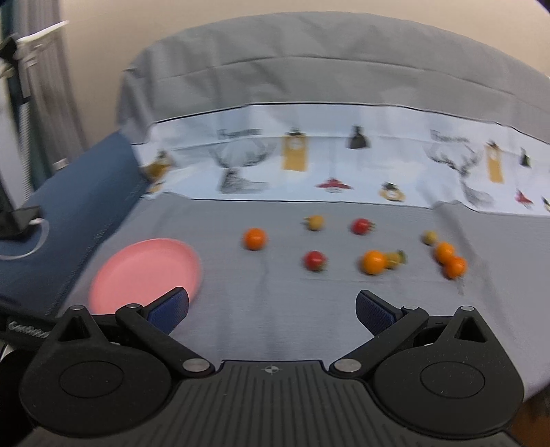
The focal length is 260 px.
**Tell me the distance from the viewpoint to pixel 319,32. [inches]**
20.6

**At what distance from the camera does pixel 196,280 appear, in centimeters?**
37.8

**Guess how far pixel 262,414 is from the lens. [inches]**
1.6

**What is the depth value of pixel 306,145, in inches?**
25.7

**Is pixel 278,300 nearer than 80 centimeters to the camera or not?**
Yes

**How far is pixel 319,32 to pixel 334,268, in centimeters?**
59.4

